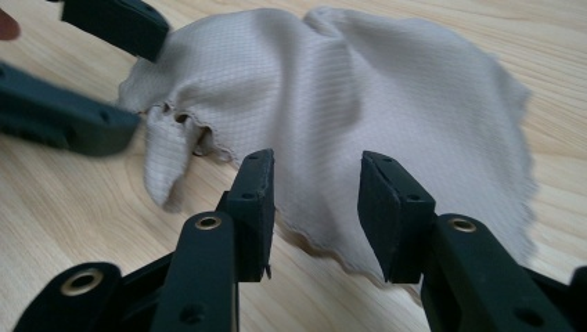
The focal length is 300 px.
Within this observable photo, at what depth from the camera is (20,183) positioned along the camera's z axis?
0.147 meters

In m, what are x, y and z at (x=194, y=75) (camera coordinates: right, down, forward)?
(-0.045, -0.041, 0.138)

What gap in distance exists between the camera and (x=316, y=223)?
111mm

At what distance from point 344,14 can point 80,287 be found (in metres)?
0.155

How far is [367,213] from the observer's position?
8.6 centimetres

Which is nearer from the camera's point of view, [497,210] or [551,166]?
[497,210]

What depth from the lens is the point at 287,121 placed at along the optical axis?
0.124m

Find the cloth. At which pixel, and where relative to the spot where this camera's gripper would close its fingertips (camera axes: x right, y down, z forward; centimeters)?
(388, 90), offset (3.7, -4.2, 3.1)

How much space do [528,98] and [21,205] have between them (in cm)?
25.9

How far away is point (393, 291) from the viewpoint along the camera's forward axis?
0.112 metres

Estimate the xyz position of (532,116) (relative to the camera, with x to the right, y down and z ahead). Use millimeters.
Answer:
(122, -25, 152)

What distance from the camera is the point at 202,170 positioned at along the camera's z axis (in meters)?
0.144

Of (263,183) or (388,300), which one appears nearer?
(263,183)

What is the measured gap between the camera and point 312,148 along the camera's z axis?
0.118 metres

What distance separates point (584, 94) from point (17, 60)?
0.342m

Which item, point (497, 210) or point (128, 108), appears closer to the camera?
point (497, 210)

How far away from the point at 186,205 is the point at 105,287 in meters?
0.086

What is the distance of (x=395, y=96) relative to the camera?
0.141 m
